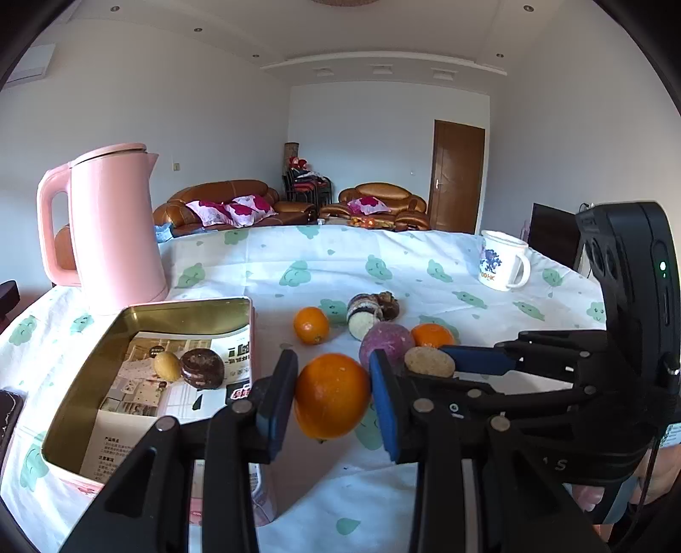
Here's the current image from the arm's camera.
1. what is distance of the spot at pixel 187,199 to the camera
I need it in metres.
2.283 metres.
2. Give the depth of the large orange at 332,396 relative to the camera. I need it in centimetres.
10.0 centimetres.
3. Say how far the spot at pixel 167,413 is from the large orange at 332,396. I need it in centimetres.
15.1 centimetres.
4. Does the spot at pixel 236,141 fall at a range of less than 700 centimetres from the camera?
Yes.
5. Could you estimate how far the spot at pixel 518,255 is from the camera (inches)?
14.7 inches.
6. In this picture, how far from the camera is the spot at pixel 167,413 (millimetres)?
157 millimetres.
